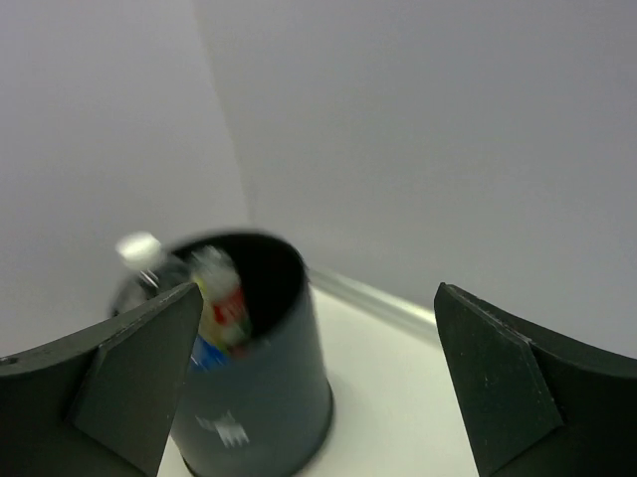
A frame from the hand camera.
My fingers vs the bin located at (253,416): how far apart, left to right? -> I'd say 6.7 cm to the left.
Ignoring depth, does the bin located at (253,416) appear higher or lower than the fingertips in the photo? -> In the photo, the bin located at (253,416) appears lower than the fingertips.
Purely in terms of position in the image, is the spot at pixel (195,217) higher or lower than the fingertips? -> In the image, the spot at pixel (195,217) appears higher than the fingertips.
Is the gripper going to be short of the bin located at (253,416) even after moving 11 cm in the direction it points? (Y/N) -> N.
